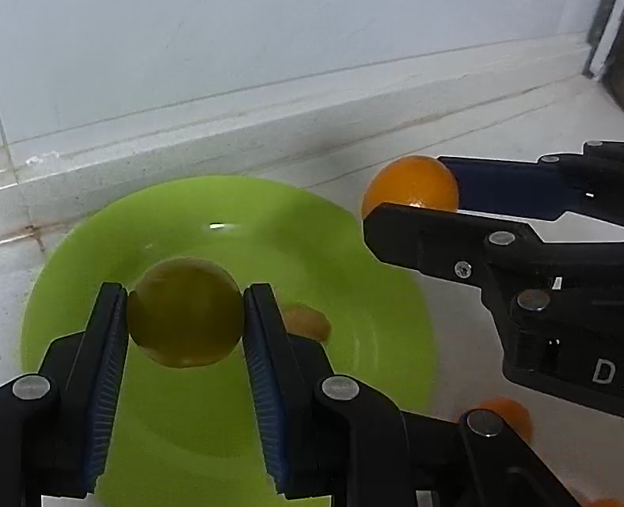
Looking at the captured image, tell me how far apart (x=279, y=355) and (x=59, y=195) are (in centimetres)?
23.2

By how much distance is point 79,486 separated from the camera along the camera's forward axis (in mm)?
65

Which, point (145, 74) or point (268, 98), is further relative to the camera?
point (268, 98)

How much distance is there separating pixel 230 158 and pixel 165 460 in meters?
0.205

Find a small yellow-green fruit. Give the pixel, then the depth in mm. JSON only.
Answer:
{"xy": [183, 310], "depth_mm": 107}

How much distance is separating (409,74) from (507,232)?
1.016ft

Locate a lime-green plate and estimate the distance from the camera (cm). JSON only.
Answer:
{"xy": [190, 475], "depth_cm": 20.2}

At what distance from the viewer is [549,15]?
47.1 centimetres

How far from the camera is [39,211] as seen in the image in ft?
0.875

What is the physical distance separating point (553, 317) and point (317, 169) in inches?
11.46

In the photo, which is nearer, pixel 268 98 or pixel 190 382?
pixel 190 382

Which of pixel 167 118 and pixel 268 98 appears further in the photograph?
pixel 268 98

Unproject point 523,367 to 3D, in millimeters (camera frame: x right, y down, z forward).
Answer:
(42, 23, 88)

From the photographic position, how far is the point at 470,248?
0.386 feet

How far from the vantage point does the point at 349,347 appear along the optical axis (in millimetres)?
269

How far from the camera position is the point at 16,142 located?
0.236 metres

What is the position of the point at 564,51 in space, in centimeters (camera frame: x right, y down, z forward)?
(34.2, -23.4, 53.1)

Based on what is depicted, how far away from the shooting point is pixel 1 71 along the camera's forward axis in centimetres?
20.0

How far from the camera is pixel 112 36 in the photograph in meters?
0.224
